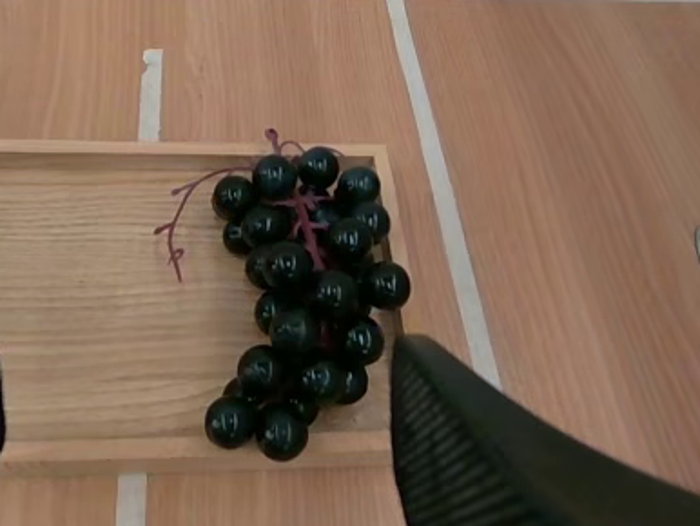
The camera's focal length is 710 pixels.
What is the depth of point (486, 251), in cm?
37.3
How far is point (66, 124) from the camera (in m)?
0.398
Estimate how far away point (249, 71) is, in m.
0.433
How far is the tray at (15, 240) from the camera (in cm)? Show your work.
Physical size ≈ 15.7 cm
Opposite edges: (93, 144), (93, 470)
Size in pixels = 470 - 144 = 326 px
Depth = focal length · physical size / size in pixels = 710 · 15.7 / 326 = 34.2 cm
